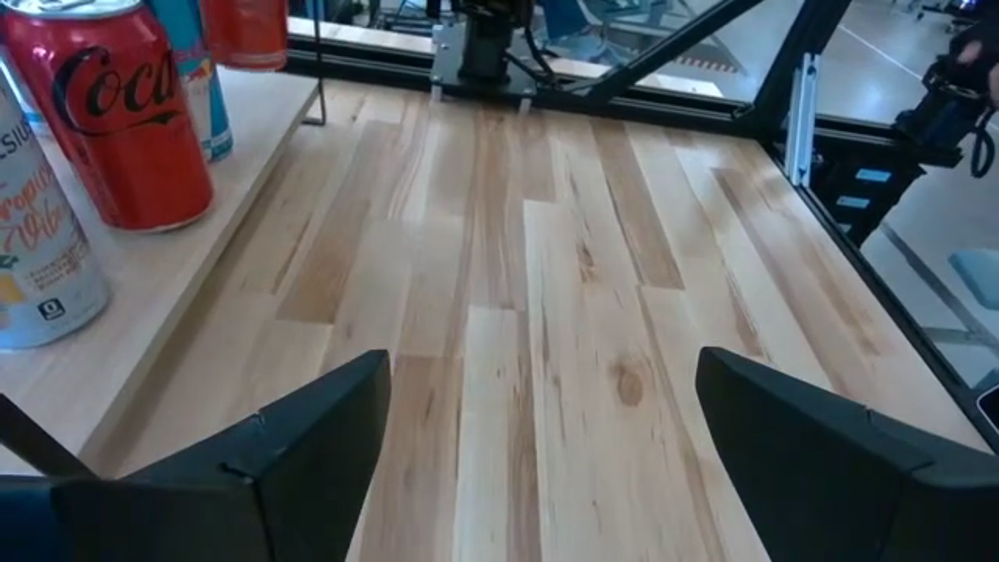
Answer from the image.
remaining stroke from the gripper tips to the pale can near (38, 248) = 0.108 m
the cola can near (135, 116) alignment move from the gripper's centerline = left by 0.199 m; up by 0.049 m
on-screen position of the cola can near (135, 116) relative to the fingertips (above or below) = above
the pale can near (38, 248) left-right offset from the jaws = left by 0.208 m
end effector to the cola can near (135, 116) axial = 0.172 m
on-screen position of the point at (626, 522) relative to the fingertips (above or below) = below
